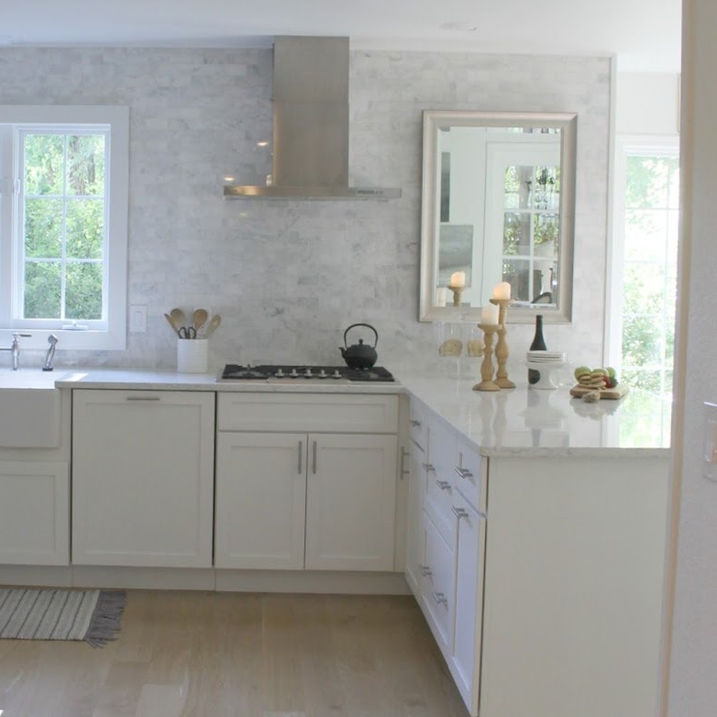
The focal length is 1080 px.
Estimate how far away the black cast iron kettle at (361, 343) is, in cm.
468.4
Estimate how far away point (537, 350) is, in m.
4.38
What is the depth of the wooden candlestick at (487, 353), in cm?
426.6
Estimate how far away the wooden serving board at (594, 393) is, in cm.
399.9
